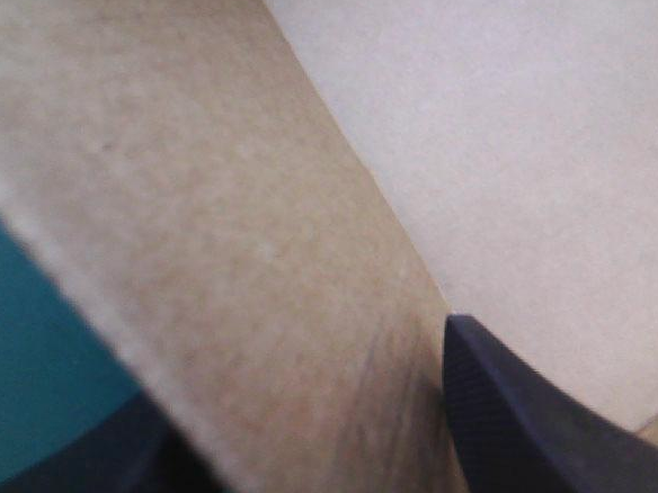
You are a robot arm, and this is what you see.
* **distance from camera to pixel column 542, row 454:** 7 centimetres
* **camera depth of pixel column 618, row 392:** 18 centimetres
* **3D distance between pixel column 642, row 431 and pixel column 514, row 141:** 10 centimetres
